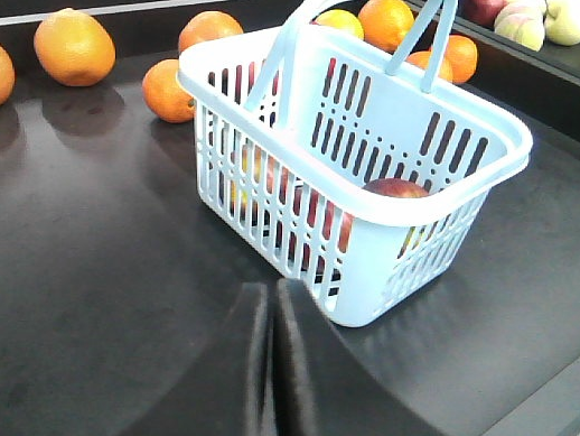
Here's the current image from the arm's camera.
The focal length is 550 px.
the spot at pixel (x=63, y=197) depth value ... 55 cm
the spot at pixel (x=570, y=57) depth value ... 103 cm
the spot at pixel (x=427, y=311) depth value ... 50 cm
the spot at pixel (x=33, y=102) depth value ... 67 cm
the spot at pixel (x=151, y=243) depth value ... 51 cm
the spot at pixel (x=34, y=262) depth value ... 48 cm
